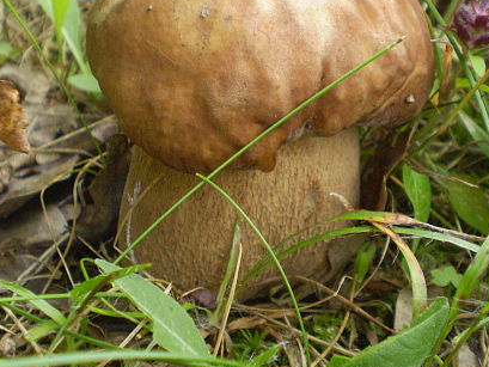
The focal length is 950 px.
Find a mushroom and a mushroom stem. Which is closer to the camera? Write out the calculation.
Mushroom: pixel (240, 79), depth: about 24.6 cm
Mushroom stem: pixel (256, 196), depth: about 28.4 cm
Comparison: 24.6 < 28.4
Closer: mushroom
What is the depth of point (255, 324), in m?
0.285
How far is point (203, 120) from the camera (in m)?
0.250
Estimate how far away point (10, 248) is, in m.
0.305
